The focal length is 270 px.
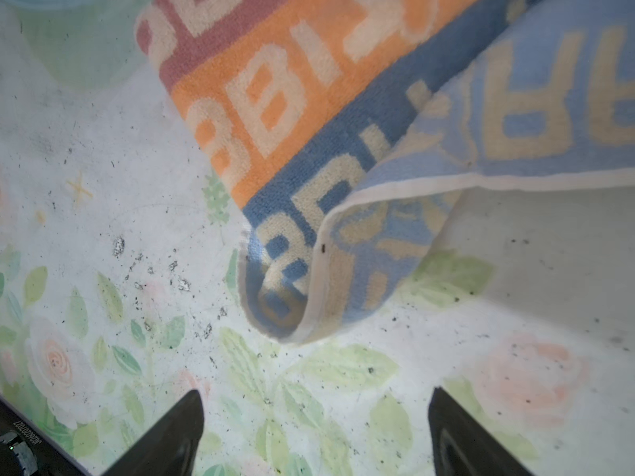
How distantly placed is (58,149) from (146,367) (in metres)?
0.188

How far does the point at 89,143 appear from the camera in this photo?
0.214 meters

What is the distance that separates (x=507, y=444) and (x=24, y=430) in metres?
0.477

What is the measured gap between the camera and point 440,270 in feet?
0.451

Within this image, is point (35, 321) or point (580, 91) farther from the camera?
point (35, 321)

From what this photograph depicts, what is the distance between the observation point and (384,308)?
0.149m

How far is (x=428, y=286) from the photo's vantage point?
0.140 metres

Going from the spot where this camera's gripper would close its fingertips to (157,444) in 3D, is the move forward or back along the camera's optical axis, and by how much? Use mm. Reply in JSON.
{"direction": "back", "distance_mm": 26}

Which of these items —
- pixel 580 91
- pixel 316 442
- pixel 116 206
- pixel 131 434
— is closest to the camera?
pixel 580 91

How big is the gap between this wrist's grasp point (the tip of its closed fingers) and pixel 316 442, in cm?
10.9

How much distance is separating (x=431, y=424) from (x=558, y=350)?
8.4 cm

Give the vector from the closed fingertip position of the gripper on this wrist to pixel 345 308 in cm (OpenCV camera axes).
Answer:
(1.4, -2.7, 2.2)

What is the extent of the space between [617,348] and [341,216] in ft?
0.440

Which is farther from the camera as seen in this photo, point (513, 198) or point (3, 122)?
point (3, 122)

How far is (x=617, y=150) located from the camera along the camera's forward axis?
0.109 meters

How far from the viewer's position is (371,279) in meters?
0.117

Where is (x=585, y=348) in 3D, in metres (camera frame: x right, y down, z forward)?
(0.122, 0.047, 0.120)

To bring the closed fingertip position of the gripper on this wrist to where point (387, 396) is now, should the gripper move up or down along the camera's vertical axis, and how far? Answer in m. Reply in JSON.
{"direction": "down", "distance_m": 0.032}

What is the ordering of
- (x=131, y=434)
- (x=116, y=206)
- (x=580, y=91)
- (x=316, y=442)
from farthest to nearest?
1. (x=131, y=434)
2. (x=116, y=206)
3. (x=316, y=442)
4. (x=580, y=91)

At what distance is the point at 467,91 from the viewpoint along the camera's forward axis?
0.113m

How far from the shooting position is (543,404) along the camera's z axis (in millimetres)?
128

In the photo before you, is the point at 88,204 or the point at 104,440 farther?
the point at 104,440

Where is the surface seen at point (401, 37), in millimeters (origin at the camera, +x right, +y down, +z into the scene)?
(33, -73, 109)

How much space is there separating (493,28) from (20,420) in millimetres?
538

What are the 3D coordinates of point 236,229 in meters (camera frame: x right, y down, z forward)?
(-0.054, -0.004, 0.177)

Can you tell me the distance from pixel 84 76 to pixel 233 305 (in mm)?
200

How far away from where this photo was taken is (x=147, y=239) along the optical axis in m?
0.204
